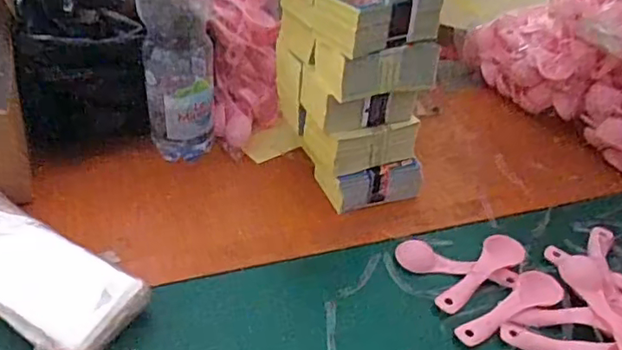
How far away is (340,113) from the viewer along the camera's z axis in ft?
1.75

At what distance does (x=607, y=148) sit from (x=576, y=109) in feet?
0.19

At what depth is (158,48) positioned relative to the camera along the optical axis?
527mm

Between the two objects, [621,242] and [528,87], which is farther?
[528,87]

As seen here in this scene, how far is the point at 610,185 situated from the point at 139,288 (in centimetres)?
52.0

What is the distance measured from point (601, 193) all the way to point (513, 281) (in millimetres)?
198

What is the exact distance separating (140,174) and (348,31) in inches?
9.93

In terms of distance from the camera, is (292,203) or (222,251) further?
(292,203)

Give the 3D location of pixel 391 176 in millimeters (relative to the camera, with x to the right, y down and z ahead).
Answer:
(78, 3, 593)

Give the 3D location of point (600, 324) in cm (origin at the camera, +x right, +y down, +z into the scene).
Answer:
(23.6, 12.4, 49.3)

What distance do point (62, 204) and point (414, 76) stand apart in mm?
349

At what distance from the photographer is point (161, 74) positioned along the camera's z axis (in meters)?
0.54

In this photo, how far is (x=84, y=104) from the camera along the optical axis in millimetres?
584

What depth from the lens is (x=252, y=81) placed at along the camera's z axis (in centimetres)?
64.5

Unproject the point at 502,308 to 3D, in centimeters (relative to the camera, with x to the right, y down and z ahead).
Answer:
(16.3, 11.6, 50.8)

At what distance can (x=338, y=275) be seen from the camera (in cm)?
51.3

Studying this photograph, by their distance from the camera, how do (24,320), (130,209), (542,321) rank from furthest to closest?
(130,209) → (542,321) → (24,320)

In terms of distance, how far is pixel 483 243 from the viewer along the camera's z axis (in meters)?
0.56

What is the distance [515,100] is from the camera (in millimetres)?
779

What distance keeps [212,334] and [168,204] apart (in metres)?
0.16

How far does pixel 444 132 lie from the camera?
69.7cm

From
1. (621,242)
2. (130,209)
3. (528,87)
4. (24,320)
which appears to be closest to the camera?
(24,320)
